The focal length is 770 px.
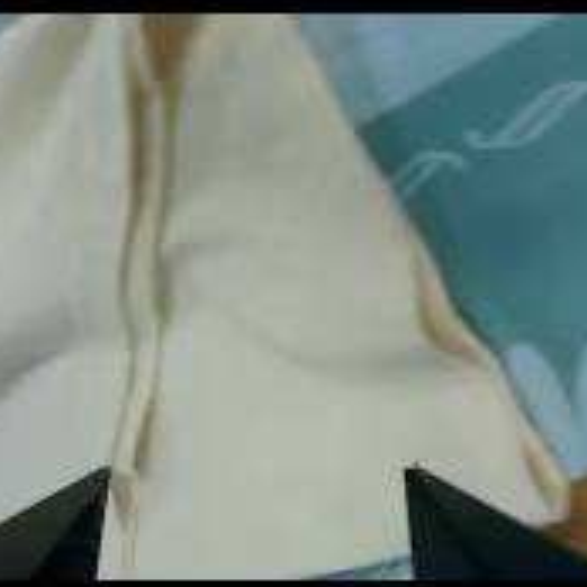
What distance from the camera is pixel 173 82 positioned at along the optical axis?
252 millimetres

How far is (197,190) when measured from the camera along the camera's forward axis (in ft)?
0.856

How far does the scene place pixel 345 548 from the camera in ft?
0.916

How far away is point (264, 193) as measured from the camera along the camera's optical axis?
249 mm

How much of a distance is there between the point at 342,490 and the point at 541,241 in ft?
0.375

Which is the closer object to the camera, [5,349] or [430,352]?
[430,352]

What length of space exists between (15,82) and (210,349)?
0.121 m

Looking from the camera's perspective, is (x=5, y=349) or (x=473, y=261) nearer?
(x=473, y=261)

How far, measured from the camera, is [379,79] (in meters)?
0.217

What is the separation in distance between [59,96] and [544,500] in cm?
21.3

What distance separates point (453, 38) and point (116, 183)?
5.10 inches

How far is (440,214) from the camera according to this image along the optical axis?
0.221 m

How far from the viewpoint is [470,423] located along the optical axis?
0.240 meters

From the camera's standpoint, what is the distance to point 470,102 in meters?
0.207

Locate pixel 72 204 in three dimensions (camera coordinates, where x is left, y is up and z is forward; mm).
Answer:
(84, 34, 293)

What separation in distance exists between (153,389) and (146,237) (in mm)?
63

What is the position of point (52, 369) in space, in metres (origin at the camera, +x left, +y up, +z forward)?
(0.106, -0.033, 0.332)

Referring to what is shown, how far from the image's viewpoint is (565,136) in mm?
198

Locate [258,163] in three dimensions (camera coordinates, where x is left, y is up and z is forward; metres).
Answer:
(0.011, 0.041, 0.247)

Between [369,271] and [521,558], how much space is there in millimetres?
115
